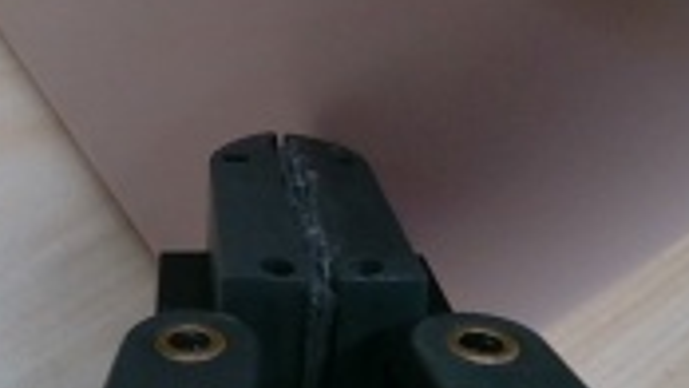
does pixel 520,108 exceed 20 centimetres in distance from the camera

no

I'd like the distance from the camera to pixel 346,338.

approximately 8.1 centimetres

Give the depth of pixel 382,136 relative to the camera.

approximately 9.5 centimetres

